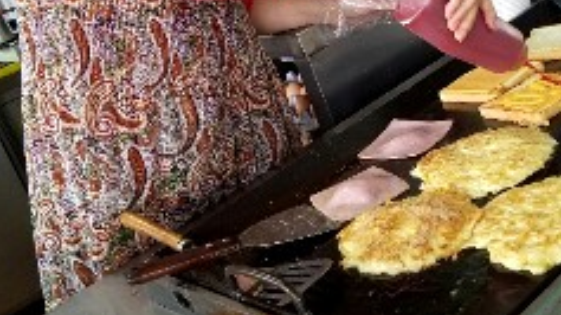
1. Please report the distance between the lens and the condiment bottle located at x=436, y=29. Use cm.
Looks like 115.2 centimetres.
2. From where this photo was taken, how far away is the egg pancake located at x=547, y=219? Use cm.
Somewhere near 109.3 centimetres.
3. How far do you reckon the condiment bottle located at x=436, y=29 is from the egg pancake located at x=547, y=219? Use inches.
Best guess: 8.3 inches.
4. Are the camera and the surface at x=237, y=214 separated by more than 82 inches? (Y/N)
N
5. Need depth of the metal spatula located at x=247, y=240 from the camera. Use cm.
117.5 centimetres from the camera.
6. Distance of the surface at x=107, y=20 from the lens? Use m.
Estimated at 1.303 metres.
